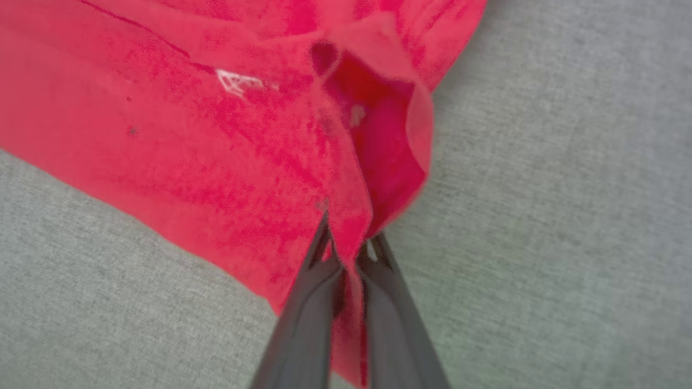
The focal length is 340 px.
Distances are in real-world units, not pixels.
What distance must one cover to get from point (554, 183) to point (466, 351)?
0.065 metres

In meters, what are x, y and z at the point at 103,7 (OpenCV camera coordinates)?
(-0.097, -0.075, 0.132)

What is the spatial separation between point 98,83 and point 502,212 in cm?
16.1

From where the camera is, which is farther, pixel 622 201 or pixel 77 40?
pixel 77 40

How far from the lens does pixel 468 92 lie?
120 mm

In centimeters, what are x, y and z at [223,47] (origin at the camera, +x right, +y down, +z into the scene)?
(-4.6, -5.5, 12.5)

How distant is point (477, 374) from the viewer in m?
0.113

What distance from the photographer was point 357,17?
126 mm

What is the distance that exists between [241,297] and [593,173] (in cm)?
13.1

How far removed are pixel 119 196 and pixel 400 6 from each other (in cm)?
12.8

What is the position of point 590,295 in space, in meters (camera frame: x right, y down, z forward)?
(0.082, 0.034, 0.112)

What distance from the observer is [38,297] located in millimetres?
132

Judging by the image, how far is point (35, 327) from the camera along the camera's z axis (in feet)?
0.437

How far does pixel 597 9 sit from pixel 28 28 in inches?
8.93

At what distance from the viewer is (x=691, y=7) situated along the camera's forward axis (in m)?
0.121

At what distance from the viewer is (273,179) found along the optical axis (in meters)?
0.122

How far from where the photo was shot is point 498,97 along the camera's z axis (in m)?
0.119

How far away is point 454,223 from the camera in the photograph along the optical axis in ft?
0.382

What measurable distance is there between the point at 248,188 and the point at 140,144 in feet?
0.154

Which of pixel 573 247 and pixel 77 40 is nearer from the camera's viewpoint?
pixel 573 247
